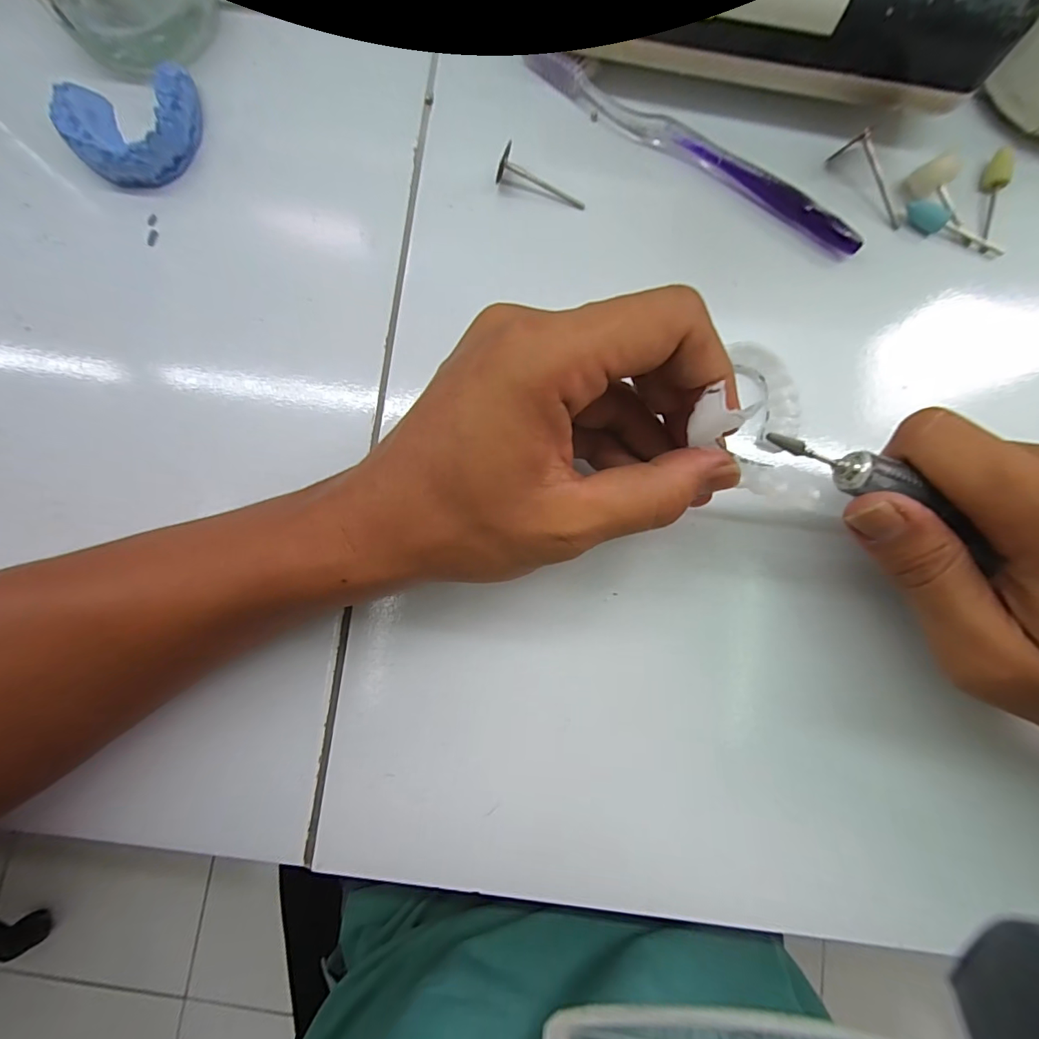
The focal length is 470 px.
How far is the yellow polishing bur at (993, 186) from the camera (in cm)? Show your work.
Endpoints: (1013, 152), (982, 234)
Actual size ≈ 4.2 cm
Size in the image = √((1013 − 982)² + (234 − 152)²) = 88 px
Depth = focal length × actual size / size in the image = 470 × 4.2 / 88 = 22.4 cm
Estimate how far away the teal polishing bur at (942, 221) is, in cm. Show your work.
Endpoints: (905, 221), (1002, 250)
Actual size ≈ 4.8 cm
Size in the image = √((1002 − 905)² + (250 − 221)²) = 101 px
Depth = focal length × actual size / size in the image = 470 × 4.8 / 101 = 22.3 cm
